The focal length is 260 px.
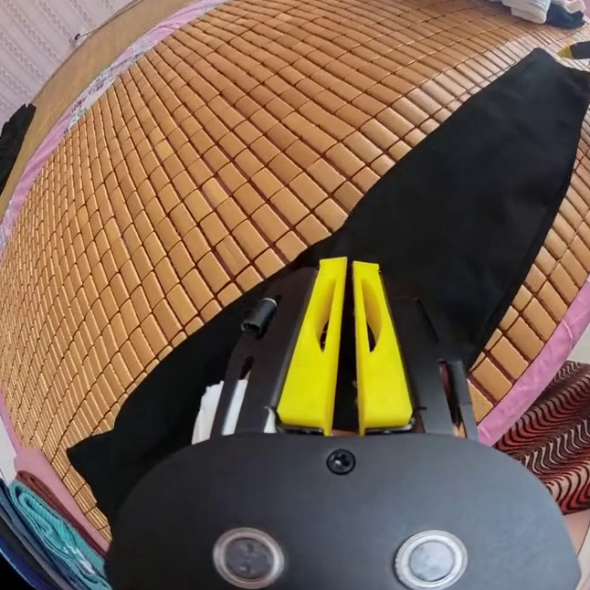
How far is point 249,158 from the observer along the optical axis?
0.290 metres

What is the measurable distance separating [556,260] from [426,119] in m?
0.231

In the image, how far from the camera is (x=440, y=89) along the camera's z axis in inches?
9.01

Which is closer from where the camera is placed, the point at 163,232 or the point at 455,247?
the point at 455,247

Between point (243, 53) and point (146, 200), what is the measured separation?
304 millimetres

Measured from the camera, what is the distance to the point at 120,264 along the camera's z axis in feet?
1.074

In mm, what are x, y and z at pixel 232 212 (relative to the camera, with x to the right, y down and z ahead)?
(-75, -92, 285)

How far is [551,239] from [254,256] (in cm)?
33.1

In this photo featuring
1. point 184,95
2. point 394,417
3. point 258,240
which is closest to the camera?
point 394,417

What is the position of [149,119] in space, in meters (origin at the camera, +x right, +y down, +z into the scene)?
(-0.278, -0.291, 0.355)

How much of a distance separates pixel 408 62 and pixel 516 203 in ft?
0.859

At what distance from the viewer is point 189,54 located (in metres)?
0.361

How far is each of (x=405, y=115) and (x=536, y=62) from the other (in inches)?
12.84

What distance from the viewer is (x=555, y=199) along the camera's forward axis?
0.177m

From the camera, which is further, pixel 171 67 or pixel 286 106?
pixel 171 67

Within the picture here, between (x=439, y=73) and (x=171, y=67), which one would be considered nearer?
(x=439, y=73)

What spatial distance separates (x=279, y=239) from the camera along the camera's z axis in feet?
0.871

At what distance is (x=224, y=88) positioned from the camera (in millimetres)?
320

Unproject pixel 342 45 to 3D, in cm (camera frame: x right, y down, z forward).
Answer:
(5.2, -39.0, 27.7)

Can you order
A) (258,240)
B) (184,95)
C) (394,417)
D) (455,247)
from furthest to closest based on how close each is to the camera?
1. (184,95)
2. (258,240)
3. (455,247)
4. (394,417)

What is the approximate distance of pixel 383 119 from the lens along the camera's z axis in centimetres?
24.8

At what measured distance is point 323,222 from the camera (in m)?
0.256

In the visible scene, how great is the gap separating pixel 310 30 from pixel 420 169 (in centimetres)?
35.6
